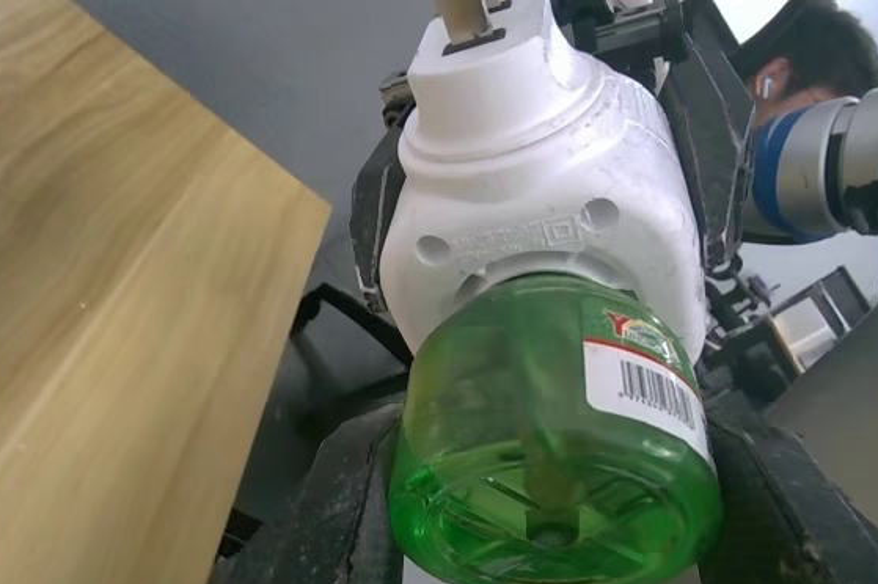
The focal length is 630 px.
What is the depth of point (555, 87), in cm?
8.6
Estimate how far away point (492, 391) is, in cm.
7.3
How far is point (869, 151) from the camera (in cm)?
28.0
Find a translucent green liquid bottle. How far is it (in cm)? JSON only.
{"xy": [552, 479], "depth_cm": 7.0}
